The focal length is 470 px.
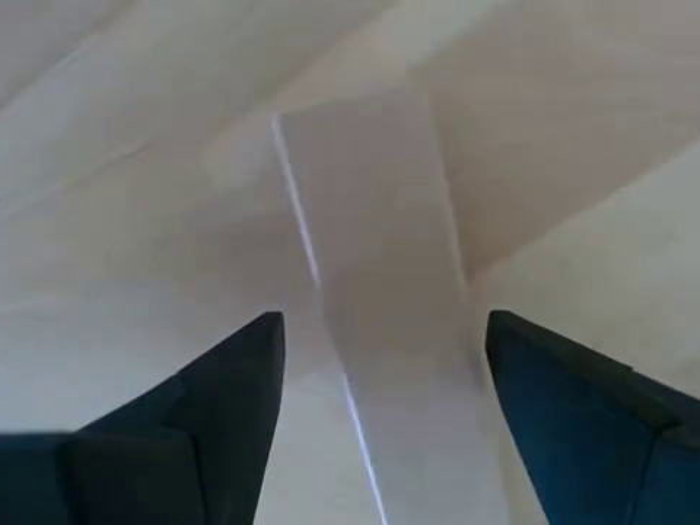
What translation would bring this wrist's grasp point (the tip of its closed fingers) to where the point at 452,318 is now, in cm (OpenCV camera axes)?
(1.8, -0.4, 0.7)

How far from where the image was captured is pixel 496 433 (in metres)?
0.123

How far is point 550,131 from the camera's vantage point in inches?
4.21

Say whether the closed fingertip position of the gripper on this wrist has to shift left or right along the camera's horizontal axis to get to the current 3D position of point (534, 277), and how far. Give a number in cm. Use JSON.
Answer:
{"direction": "right", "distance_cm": 3.7}

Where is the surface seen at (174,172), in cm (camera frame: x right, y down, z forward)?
(-4.2, -2.1, 11.0)

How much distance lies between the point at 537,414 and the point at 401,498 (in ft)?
0.198

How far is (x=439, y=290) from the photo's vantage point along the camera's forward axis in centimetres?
11.5

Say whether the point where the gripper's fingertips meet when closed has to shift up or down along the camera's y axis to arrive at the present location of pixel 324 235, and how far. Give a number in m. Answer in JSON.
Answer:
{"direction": "up", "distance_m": 0.024}

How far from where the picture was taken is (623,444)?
6.3cm

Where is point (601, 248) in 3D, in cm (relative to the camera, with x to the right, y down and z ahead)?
(5.9, -0.3, 11.2)

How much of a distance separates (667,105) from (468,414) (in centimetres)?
8.5

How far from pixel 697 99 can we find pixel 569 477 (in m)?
0.086

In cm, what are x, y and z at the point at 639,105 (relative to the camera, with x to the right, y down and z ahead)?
(6.4, -3.5, 10.6)

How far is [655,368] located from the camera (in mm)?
119

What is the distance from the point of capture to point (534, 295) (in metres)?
0.115

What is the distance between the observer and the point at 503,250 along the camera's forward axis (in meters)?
0.113

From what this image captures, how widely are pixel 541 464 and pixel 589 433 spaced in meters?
0.016

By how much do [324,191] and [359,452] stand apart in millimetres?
69

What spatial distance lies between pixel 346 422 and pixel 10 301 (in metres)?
0.092

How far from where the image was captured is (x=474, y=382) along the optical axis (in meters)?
0.120

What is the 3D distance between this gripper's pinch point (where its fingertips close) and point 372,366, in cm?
1.3

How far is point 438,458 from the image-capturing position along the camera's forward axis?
0.125 metres
